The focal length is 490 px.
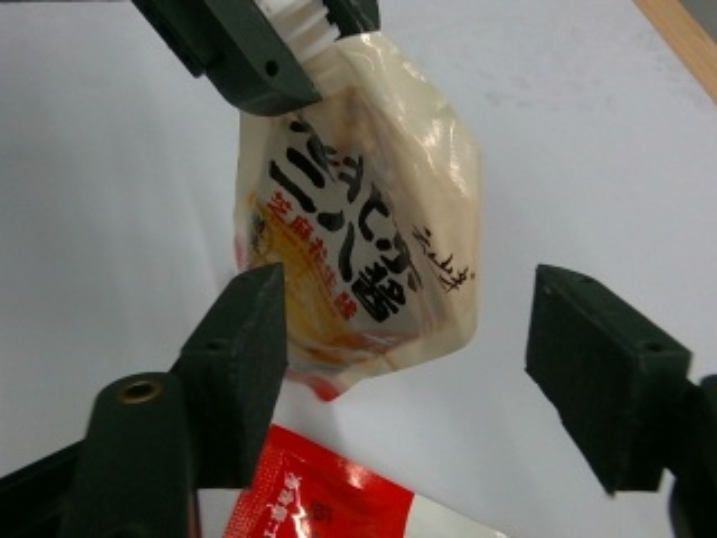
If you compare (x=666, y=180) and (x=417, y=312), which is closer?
(x=417, y=312)

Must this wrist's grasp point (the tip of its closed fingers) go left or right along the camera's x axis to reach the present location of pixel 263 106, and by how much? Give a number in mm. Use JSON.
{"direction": "left", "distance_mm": 31}

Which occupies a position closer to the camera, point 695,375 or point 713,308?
point 695,375

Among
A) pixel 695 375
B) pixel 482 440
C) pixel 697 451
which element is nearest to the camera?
pixel 697 451

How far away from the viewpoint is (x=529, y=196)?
29.6cm

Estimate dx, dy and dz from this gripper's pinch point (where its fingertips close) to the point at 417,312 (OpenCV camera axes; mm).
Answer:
(4, 4, 9)

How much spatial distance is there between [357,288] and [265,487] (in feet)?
0.342

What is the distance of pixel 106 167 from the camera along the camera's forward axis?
0.859 ft

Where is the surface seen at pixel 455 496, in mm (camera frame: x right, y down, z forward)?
(42, 99, 211)

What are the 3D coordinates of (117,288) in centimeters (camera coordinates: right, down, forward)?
(-11.4, 0.9, 23.2)

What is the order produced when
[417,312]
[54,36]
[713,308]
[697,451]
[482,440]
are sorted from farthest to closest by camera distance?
[54,36]
[713,308]
[482,440]
[417,312]
[697,451]

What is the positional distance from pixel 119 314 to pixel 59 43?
18.8 centimetres

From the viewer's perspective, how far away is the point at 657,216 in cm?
30.3

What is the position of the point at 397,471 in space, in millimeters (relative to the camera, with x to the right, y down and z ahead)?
(17, 89, 212)

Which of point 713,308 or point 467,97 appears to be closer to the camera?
point 713,308

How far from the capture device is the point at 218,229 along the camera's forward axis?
255 millimetres

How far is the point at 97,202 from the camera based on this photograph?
251 millimetres

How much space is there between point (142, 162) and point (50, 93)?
73 millimetres

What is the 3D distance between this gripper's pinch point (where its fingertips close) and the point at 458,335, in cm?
1.6

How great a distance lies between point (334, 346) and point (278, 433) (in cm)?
6.9

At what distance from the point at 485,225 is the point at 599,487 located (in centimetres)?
14.4

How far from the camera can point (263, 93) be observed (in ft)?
0.323

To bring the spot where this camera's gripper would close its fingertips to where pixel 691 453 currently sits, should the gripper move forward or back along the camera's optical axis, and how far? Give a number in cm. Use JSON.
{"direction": "back", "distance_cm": 4.7}

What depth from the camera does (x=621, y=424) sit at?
70 mm

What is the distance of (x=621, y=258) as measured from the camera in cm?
28.4

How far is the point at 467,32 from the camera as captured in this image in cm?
35.9

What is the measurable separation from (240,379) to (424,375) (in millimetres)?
174
